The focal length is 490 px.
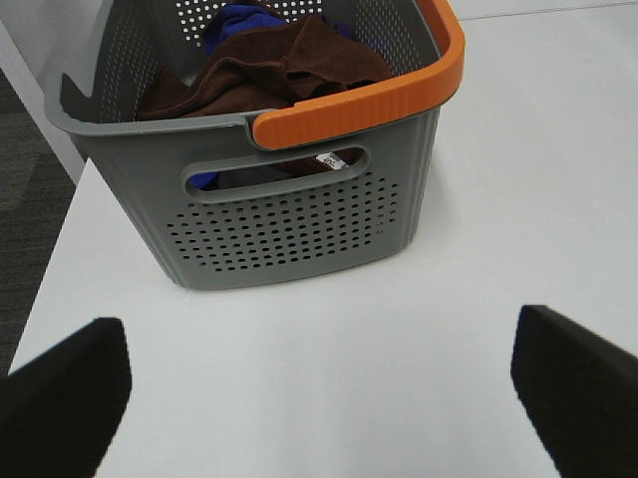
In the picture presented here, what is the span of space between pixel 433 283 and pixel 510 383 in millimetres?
96

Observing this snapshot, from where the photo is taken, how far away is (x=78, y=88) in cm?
36.4

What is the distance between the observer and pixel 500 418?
0.340 metres

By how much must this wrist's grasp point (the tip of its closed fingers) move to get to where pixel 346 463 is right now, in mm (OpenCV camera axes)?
(19, 132, 208)

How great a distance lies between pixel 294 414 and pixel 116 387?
0.261 m

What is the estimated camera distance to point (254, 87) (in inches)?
18.95

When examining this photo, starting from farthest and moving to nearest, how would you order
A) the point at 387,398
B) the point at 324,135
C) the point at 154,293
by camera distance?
the point at 154,293
the point at 387,398
the point at 324,135

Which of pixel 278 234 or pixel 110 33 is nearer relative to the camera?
pixel 278 234

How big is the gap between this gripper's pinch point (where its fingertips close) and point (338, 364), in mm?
265

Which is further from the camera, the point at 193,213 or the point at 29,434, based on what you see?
the point at 193,213

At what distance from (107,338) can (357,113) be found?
0.207 meters

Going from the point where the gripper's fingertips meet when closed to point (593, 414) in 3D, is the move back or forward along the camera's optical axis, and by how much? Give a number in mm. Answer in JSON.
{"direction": "back", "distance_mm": 29}

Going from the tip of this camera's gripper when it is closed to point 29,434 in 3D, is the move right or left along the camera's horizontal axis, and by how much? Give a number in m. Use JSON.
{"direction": "left", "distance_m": 0.047}

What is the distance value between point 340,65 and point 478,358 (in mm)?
311

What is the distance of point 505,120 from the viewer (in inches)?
21.31

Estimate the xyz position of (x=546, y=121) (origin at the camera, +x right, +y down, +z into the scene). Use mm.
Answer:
(248, -103, 535)

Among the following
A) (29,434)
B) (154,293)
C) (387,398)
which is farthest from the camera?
(154,293)

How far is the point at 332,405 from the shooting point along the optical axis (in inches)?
13.94

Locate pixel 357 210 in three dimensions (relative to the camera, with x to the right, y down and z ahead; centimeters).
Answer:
(3.0, -0.5, 36.6)

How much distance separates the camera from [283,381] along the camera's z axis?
0.368 m

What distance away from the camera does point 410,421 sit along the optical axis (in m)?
0.343

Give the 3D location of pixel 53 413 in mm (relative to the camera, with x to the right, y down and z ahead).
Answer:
(-47, 35, 89)

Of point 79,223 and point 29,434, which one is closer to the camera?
point 29,434

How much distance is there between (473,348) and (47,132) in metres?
0.506

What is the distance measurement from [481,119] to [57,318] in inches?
18.25

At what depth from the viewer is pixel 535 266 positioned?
41.7 cm

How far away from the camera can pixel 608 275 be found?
0.407 m
